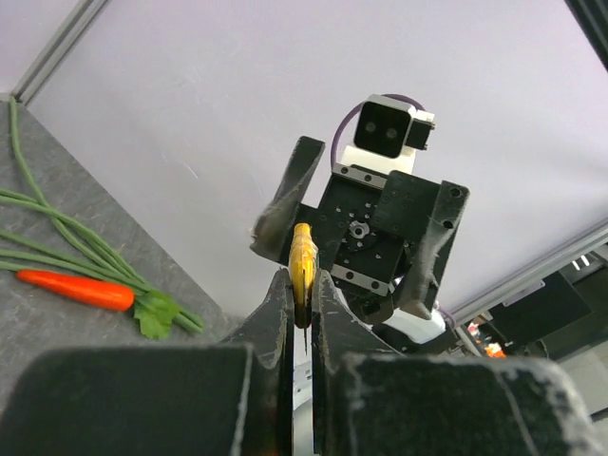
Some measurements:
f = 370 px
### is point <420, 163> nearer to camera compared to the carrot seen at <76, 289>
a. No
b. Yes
a

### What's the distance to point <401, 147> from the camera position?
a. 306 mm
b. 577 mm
a

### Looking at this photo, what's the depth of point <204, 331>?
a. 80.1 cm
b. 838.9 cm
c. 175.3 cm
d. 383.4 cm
a

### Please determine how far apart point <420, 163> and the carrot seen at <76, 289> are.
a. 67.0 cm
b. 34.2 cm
a

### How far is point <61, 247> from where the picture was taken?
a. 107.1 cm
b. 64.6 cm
b

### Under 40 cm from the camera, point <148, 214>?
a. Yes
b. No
b

